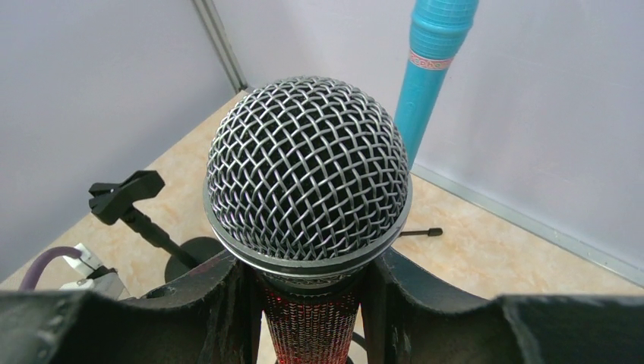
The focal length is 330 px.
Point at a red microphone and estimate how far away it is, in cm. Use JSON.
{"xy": [308, 171], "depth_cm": 7.3}
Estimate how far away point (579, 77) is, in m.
0.338
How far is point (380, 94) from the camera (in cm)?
55.3
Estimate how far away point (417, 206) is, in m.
0.550
